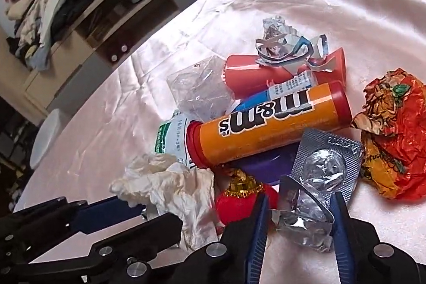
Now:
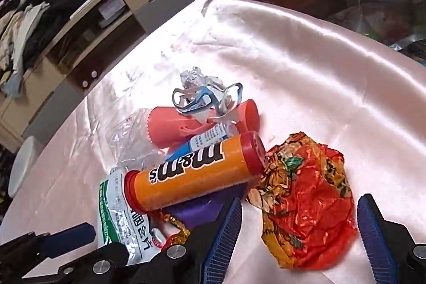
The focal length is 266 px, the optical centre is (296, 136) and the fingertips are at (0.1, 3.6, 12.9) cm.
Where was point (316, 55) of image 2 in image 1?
[395, 12]
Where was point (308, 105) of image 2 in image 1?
[393, 54]
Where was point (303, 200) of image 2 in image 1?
[409, 126]
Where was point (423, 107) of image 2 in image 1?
out of view
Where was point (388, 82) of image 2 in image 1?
out of view
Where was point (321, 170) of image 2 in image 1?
[424, 99]
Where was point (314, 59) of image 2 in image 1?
[393, 15]
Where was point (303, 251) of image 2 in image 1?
[406, 178]
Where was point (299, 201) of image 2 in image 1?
[405, 127]
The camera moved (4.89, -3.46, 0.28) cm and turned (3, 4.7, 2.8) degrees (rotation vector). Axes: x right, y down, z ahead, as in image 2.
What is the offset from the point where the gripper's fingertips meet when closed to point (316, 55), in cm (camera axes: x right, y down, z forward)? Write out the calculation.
In image 1: (395, 12)
Lens distortion: too large to triangulate
Estimated depth ~ 21.3 cm
Right of the camera ~ 1.6 cm
Down from the camera ~ -6.7 cm
From the fingertips = (right, down, depth) - fingertips = (1.6, -6.7, 21.3) - (0.1, 3.6, 12.9) = (1.5, -10.3, 8.4) cm
Between the fingers? no
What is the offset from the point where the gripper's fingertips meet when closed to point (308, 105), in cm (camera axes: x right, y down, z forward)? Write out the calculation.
In image 1: (393, 54)
Lens distortion: too large to triangulate
Estimated depth ~ 19.8 cm
Right of the camera = (x - centre x) * depth / focal length = (308 - 296) * 19.8 / 266 = 0.9 cm
Down from the camera = (y - centre y) * depth / focal length = (105 - 136) * 19.8 / 266 = -2.3 cm
From the fingertips = (right, down, depth) - fingertips = (0.9, -2.3, 19.8) - (0.1, 3.6, 12.9) = (0.8, -5.9, 6.9) cm
Between the fingers? no
